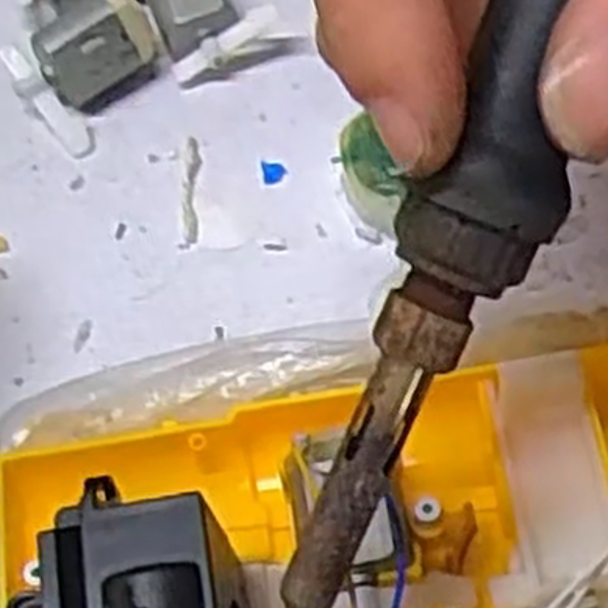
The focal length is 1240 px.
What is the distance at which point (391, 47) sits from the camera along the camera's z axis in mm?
152

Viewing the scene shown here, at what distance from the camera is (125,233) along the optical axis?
0.300 m

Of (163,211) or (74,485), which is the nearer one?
(74,485)

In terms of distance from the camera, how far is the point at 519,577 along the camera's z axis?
21.2cm

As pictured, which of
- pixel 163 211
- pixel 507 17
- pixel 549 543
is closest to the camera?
pixel 507 17

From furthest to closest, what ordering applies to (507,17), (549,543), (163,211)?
(163,211) → (549,543) → (507,17)

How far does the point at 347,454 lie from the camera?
0.581 feet

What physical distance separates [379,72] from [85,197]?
0.536ft

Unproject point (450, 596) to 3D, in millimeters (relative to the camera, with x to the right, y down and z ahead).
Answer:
(26, 51, 211)

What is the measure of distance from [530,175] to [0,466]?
0.372 ft

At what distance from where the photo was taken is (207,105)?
318 mm

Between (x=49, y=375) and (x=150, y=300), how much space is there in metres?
0.029

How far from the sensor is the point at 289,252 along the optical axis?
29.5 centimetres

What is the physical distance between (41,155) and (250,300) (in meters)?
0.066

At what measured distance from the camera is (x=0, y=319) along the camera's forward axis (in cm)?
28.9

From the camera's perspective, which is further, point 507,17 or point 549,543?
point 549,543

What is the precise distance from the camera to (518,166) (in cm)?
16.3

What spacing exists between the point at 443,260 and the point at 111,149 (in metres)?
0.163

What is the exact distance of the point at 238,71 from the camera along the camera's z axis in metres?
0.323

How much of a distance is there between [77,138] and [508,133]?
6.74 inches

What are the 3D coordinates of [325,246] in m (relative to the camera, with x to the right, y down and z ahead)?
(0.005, -0.013, 0.296)

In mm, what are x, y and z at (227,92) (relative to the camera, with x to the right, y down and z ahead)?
(-19, -52, 320)
